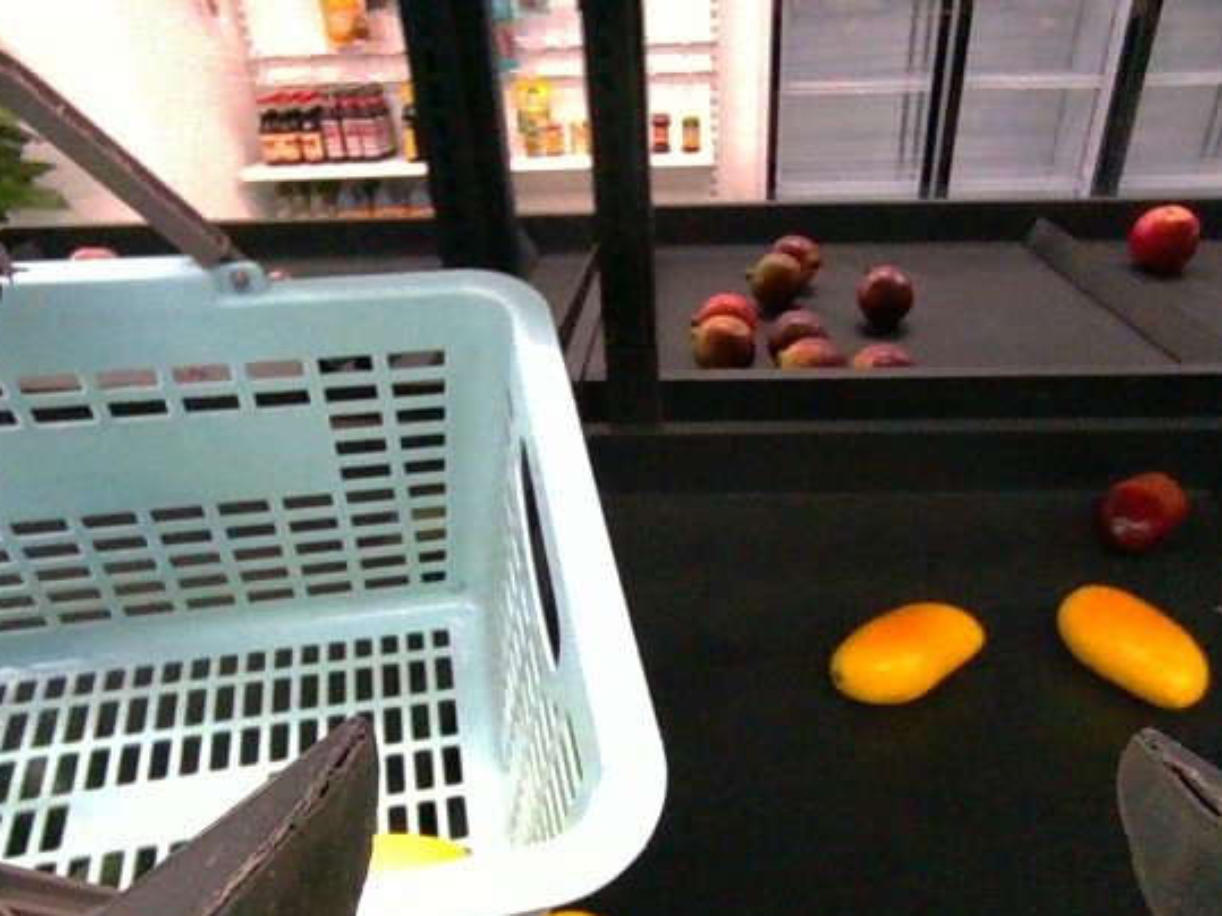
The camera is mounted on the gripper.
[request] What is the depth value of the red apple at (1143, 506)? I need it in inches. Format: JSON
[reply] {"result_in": 31}
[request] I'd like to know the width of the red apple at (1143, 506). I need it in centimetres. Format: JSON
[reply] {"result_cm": 7}
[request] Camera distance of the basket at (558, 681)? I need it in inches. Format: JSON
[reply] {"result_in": 12}
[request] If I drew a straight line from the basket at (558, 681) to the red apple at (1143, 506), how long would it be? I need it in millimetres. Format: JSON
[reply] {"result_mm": 661}
